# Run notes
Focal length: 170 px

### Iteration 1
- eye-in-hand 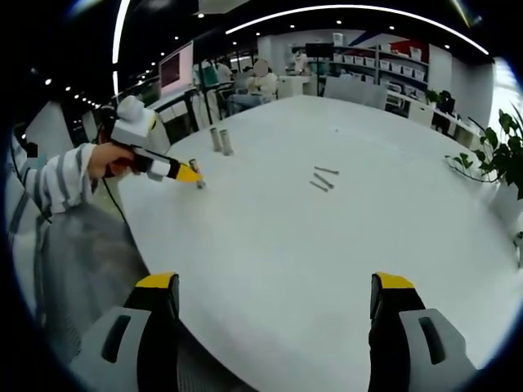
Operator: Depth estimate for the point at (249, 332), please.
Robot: 141mm
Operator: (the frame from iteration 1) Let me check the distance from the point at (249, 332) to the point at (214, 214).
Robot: 189mm
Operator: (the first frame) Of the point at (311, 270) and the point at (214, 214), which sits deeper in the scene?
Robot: the point at (214, 214)

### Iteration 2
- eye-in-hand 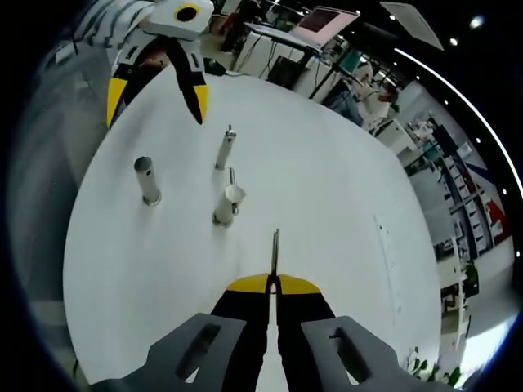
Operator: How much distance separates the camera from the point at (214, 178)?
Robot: 229mm
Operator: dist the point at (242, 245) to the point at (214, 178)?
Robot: 99mm
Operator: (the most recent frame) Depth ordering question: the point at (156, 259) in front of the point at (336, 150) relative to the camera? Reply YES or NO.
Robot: YES
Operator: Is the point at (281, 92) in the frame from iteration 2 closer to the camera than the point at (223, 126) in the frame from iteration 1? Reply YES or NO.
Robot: YES
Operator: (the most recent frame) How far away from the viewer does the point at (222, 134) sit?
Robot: 275mm
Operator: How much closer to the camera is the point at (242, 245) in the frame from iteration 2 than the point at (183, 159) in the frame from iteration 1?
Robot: 245mm
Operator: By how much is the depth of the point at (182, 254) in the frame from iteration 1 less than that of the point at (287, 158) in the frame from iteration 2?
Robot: 98mm
